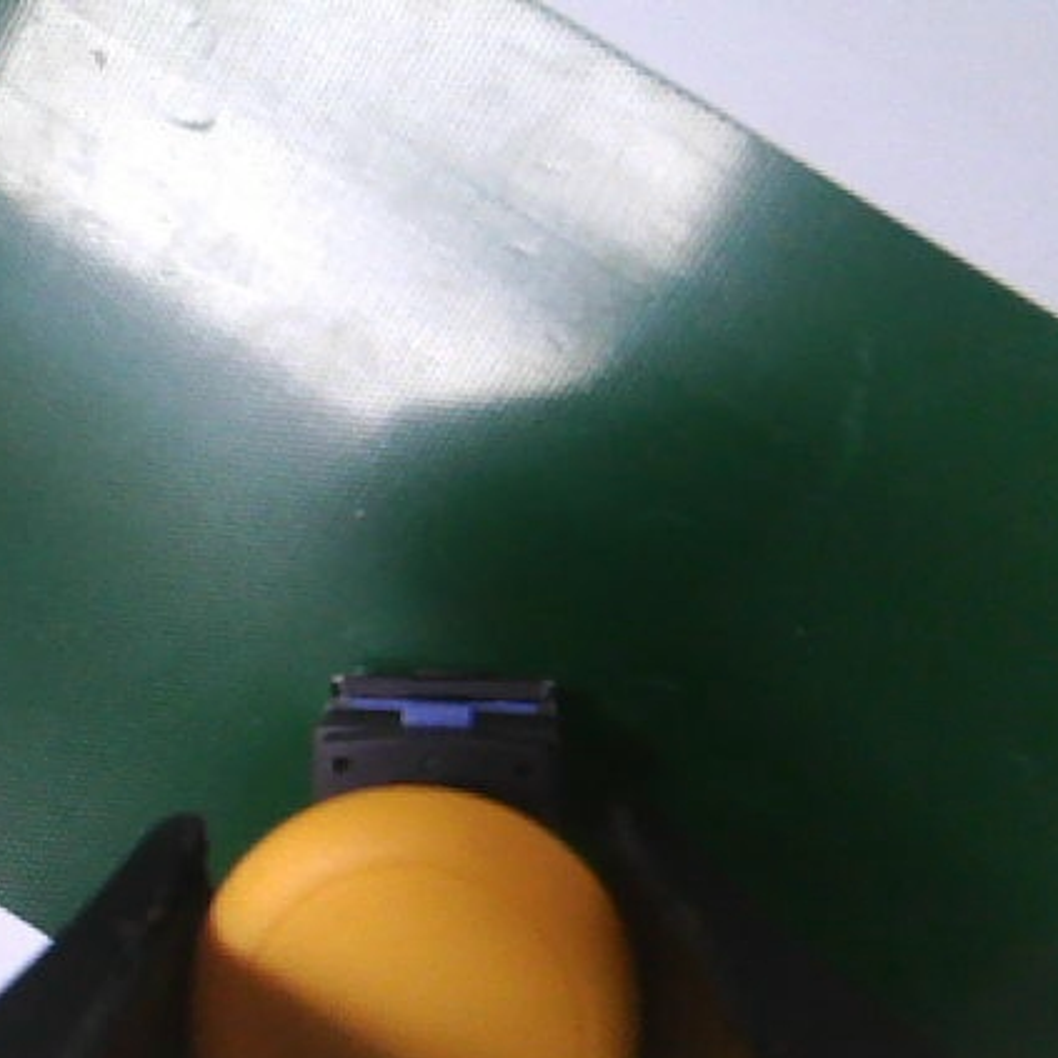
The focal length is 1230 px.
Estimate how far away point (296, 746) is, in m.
0.175
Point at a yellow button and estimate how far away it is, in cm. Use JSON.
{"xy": [416, 981], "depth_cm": 9.2}
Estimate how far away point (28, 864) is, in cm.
18.1
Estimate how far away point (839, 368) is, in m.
0.163
